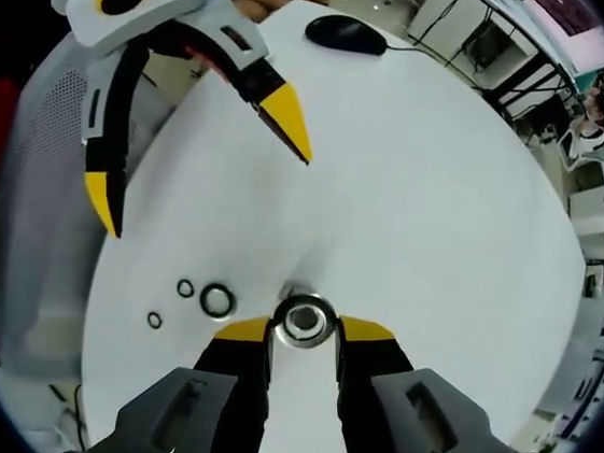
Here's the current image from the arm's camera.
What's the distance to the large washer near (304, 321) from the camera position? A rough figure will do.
I'd estimate 13 cm.
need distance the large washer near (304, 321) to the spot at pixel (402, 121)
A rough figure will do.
My estimate is 23 cm.
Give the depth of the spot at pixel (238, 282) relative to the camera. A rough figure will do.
The depth is 19 cm.
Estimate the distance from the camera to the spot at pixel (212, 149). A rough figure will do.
It's 20 cm away.
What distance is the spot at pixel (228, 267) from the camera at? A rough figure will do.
20 cm.
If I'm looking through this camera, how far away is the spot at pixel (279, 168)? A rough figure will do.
21 cm, roughly.
